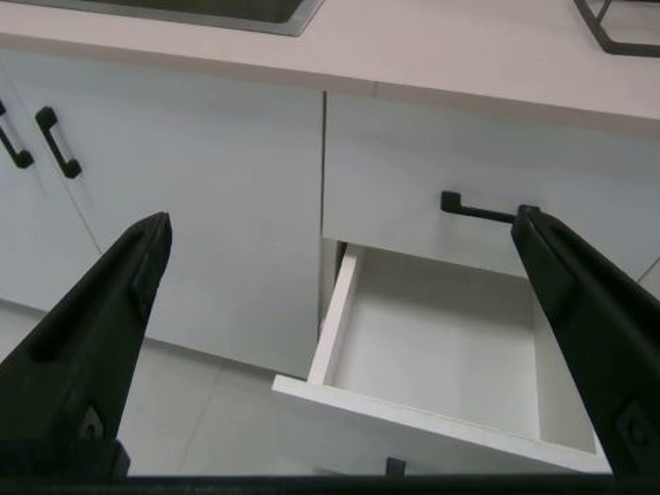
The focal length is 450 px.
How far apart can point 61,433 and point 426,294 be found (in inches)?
27.97

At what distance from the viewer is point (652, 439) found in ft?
0.265

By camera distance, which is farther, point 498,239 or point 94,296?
point 498,239

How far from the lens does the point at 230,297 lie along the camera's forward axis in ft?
2.473

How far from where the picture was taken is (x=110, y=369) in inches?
3.52

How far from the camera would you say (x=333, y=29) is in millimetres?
490

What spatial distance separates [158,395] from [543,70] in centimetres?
92.8

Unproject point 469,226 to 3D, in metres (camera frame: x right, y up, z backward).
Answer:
(0.161, 0.024, -0.527)

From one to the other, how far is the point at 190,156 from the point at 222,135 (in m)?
0.061

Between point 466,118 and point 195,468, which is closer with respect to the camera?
point 466,118

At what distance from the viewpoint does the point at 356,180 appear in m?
0.519

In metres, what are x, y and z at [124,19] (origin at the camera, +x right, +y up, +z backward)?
(-0.229, 0.253, -0.496)

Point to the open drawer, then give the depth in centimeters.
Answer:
(453, 343), 69.6 centimeters

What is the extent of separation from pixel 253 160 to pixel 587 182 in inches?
13.98

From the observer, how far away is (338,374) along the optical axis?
653 mm

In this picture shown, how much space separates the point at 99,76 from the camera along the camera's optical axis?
0.495 metres

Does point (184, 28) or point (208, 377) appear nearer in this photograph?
point (184, 28)

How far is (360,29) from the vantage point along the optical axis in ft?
1.613
